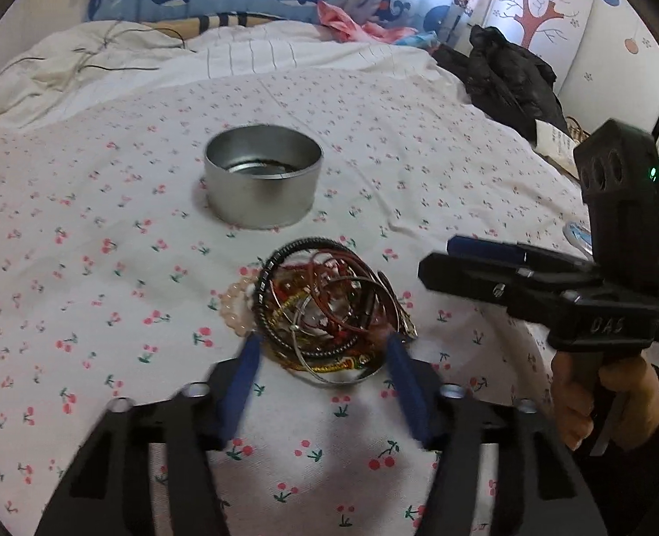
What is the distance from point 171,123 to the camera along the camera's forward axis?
0.283 m

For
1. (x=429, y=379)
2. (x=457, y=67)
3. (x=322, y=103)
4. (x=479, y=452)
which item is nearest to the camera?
(x=479, y=452)

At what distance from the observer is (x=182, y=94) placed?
0.334 m

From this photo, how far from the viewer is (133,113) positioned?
28.2cm

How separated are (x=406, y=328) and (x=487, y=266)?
75mm

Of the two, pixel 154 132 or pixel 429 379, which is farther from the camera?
pixel 154 132

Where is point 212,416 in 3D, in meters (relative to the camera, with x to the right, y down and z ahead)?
(-0.034, 0.044, 0.067)

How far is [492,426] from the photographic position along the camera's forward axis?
6.2cm

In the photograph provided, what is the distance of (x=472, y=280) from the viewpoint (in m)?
0.104

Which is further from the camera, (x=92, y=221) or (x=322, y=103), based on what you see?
(x=322, y=103)

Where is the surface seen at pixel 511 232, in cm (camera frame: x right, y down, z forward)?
(21.2, -4.1, 26.4)

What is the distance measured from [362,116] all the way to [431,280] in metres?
0.353

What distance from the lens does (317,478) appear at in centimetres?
10.0

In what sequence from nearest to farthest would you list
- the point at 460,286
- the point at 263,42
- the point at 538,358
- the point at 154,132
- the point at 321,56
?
the point at 460,286
the point at 538,358
the point at 154,132
the point at 263,42
the point at 321,56

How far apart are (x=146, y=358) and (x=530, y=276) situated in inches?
7.56

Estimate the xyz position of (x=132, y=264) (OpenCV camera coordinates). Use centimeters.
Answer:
(-14.4, -0.3, 16.1)

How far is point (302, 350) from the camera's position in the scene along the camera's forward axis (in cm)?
14.2

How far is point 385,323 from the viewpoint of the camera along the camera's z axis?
0.513ft

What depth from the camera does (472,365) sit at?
0.506 ft

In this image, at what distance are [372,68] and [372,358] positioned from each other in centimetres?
77.3

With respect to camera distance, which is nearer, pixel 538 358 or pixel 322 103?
pixel 538 358

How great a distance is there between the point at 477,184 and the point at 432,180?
88 mm

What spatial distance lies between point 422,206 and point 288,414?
24.1 centimetres
